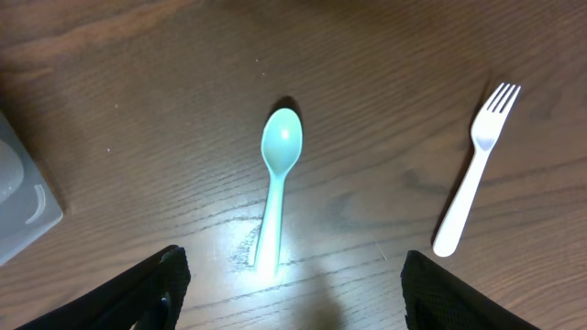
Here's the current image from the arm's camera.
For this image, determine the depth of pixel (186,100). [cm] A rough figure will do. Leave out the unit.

24

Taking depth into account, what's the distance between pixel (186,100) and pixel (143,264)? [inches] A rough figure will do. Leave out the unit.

7

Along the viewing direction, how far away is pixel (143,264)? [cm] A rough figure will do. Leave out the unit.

8

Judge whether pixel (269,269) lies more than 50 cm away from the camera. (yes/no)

no

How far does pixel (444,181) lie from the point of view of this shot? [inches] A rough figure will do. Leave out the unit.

10

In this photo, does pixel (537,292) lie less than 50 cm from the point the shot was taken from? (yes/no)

yes

